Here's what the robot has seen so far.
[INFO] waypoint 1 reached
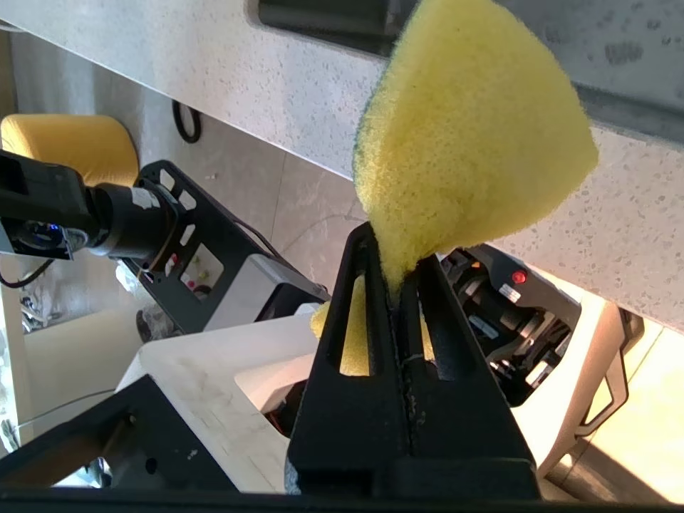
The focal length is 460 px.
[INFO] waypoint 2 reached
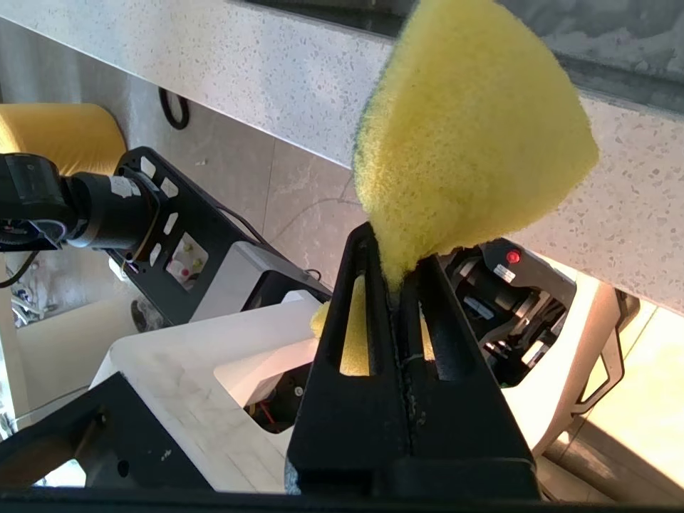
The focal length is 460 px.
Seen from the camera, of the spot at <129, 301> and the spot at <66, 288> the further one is the spot at <66, 288>.
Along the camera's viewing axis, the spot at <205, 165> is 188.6 centimetres out.
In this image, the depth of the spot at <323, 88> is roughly 37.5 centimetres.
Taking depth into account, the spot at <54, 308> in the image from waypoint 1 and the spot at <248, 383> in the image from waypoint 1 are 368.9 centimetres apart.
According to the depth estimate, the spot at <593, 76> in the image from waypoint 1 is 46.6 centimetres from the camera.
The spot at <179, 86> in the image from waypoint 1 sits 52.9 centimetres from the camera.
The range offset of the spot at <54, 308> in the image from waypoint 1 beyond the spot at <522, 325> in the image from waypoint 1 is 234.4 centimetres.
